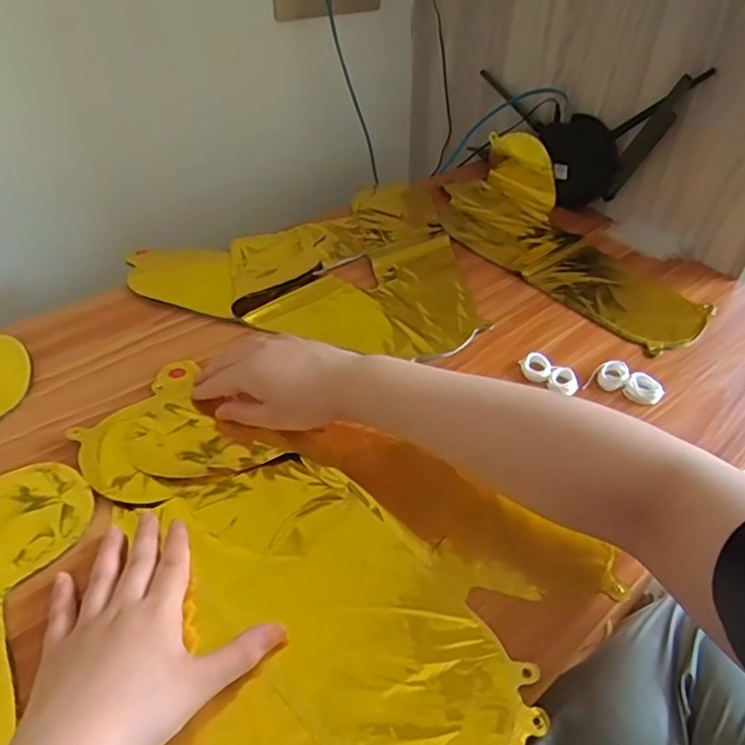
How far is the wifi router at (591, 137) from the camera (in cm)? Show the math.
Endpoints: (479, 74), (715, 71)
Real span ≈ 30.3 cm
Apparent span = √((715 − 479)² + (74 − 71)²) = 236 px
Focal length ≈ 580 px
Depth = focal length × real span ÷ apparent span = 580 × 30.3 ÷ 236 = 74.5 cm
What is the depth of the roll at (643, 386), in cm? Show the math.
Endpoints: (627, 379), (659, 401)
Real span ≈ 3.7 cm
Apparent span = √((659 − 627)² + (401 − 379)²) = 39 px
Depth = focal length × real span ÷ apparent span = 580 × 3.7 ÷ 39 = 55.0 cm
